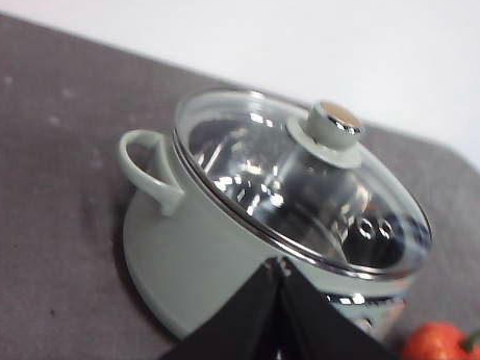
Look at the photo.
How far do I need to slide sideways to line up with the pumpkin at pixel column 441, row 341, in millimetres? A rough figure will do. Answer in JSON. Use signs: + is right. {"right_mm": 155}
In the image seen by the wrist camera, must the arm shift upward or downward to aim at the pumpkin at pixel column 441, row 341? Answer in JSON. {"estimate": "down"}
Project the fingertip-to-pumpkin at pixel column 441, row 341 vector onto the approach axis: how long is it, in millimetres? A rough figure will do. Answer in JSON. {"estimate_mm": 250}
